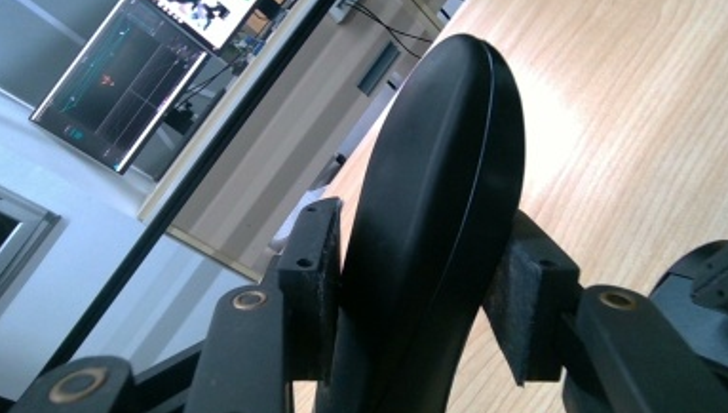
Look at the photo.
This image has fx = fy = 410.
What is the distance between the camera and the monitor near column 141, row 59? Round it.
It's 64 in away.
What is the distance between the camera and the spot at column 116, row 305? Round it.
It's 53 in away.
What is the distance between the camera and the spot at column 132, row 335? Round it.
It's 55 in away.
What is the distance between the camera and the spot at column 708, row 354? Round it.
It's 6 in away.
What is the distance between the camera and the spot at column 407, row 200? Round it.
It's 3 in away.
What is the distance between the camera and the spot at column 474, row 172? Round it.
It's 3 in away.
